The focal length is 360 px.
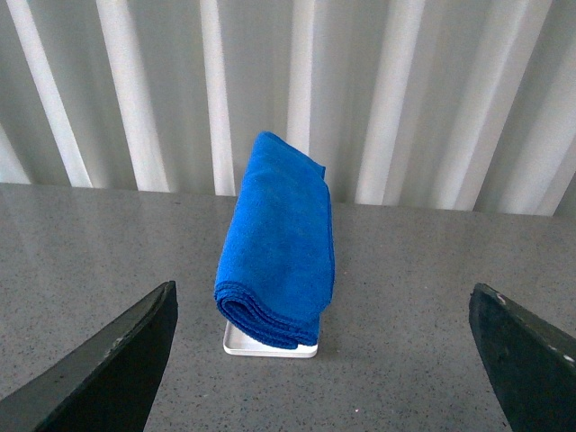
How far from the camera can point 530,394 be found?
0.078 meters

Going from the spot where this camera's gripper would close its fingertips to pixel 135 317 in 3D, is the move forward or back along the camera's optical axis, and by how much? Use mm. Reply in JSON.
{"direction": "back", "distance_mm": 20}

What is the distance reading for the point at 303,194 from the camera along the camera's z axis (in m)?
0.438

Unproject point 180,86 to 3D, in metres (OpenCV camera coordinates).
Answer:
(-0.191, -0.240, 0.638)

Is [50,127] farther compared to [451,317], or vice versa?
[50,127]

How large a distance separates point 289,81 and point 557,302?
0.525 metres

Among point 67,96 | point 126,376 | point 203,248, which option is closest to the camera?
point 126,376

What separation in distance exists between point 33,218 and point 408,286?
62.8 centimetres

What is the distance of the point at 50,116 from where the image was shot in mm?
631

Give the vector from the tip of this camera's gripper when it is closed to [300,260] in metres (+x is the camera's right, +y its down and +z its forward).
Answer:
(0.003, 0.016, 0.245)

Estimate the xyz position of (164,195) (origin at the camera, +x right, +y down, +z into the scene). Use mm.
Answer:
(-243, -50, 708)

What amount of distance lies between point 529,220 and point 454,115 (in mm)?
259

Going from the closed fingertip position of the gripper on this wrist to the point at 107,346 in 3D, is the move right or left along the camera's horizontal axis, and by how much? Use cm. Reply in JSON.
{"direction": "left", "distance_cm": 4.5}

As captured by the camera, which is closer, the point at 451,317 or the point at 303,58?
the point at 451,317

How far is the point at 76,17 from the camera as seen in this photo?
572 mm

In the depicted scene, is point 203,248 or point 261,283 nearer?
point 261,283

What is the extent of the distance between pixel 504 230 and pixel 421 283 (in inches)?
10.09

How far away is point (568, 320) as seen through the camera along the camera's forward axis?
1.541ft

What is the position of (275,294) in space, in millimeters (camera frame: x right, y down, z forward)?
(-10, 62, 306)

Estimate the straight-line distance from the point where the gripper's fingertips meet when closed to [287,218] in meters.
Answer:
0.282

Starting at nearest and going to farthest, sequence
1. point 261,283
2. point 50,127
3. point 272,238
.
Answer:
1. point 261,283
2. point 272,238
3. point 50,127

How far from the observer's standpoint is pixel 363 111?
0.636 meters

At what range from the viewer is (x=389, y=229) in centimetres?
63.7

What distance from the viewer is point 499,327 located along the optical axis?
86 millimetres

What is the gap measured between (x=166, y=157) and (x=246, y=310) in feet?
1.572

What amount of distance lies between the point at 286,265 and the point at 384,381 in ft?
0.559

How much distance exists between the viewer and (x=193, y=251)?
555mm
